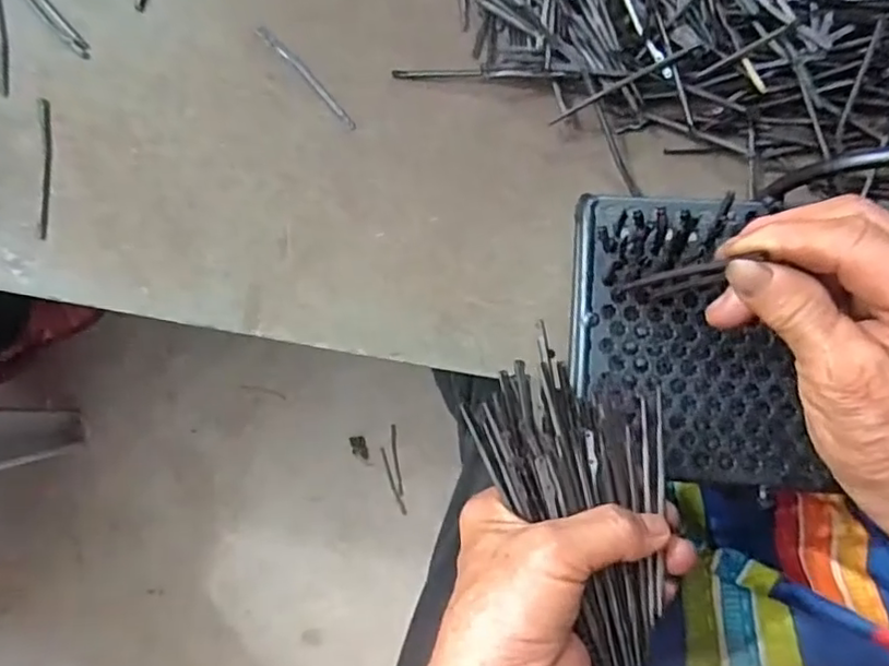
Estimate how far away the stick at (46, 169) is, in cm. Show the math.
Opposite edges: (46, 99), (45, 239)
Physical span ~ 9.6 cm
Apparent span = sqrt((46 - 45)**2 + (239 - 99)**2) = 140 px
Focal length ~ 680 px
Distance from the camera = focal length * physical span / apparent span = 680 * 9.6 / 140 = 46.6 cm
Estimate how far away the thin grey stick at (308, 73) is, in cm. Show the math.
Opposite edges: (259, 26), (356, 126)
Physical span ~ 9.4 cm
Apparent span = sqrt((356 - 259)**2 + (126 - 26)**2) = 139 px
Distance from the camera = focal length * physical span / apparent span = 680 * 9.4 / 139 = 46.0 cm
